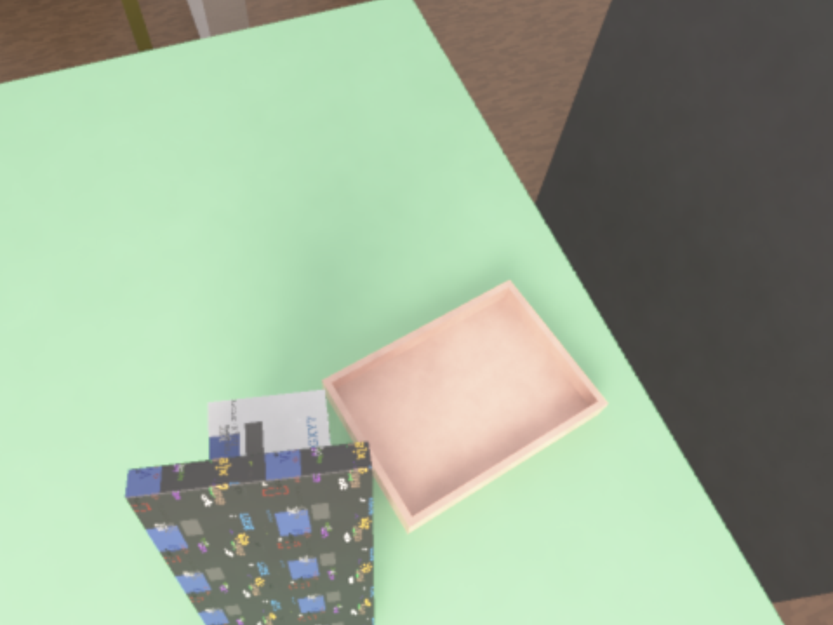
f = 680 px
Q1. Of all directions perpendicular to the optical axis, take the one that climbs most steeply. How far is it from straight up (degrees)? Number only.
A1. 62

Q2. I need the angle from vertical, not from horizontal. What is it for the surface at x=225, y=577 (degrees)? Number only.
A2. 12

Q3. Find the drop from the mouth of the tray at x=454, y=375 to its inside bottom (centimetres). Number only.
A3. 1.9

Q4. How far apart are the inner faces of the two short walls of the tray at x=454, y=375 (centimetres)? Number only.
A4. 19.1

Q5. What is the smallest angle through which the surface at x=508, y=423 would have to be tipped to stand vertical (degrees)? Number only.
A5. 90

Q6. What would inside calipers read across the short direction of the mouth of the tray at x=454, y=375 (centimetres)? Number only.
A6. 13.1

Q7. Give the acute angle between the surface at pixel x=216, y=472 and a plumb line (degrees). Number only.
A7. 78

